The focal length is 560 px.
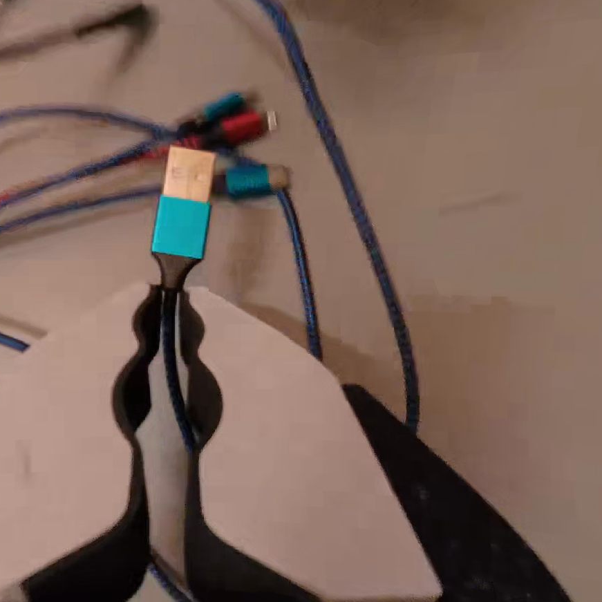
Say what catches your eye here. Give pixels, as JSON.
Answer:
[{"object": "blue braided usb cable", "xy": [171, 363]}]

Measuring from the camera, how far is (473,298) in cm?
20.9

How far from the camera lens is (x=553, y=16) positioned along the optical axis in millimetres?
230

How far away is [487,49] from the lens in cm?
22.4

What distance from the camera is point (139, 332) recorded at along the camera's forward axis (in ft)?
0.34

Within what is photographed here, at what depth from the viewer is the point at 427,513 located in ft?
0.25

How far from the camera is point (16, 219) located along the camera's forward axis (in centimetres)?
18.6

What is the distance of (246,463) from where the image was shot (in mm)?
79

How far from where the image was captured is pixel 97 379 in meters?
0.09

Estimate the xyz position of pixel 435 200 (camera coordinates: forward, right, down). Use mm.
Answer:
(213, 41, -34)
